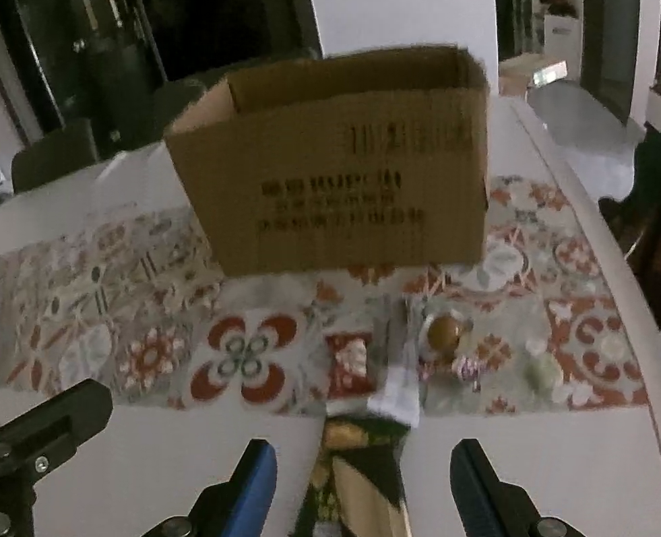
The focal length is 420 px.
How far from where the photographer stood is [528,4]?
2.82m

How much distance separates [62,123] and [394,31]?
1.60 m

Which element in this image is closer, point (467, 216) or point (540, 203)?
point (467, 216)

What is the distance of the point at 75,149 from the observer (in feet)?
2.81

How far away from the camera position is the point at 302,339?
0.31 metres

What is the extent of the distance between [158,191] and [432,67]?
0.43 meters

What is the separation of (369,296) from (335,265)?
0.147 feet

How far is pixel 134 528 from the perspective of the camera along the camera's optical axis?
0.21 m

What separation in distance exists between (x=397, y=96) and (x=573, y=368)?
21.1 centimetres

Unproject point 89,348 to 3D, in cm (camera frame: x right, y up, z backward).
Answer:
(-24.0, -6.9, -35.7)

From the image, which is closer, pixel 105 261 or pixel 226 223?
pixel 226 223

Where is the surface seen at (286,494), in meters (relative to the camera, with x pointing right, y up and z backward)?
(-0.028, -0.131, -0.217)

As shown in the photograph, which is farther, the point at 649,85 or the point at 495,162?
the point at 649,85

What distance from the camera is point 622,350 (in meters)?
0.24

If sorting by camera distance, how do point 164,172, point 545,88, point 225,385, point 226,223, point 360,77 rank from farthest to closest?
point 545,88
point 164,172
point 360,77
point 226,223
point 225,385

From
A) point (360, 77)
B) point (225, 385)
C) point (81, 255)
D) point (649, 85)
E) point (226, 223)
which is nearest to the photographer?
point (225, 385)

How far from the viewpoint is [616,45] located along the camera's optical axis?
7.009 ft

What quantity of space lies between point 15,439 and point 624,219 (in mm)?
543

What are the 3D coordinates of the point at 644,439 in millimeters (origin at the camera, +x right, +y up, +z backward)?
(194, -98, -186)

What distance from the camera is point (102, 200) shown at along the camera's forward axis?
64.4 centimetres

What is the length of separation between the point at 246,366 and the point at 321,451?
100 mm

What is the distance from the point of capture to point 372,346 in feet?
0.90

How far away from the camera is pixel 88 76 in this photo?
5.086 feet
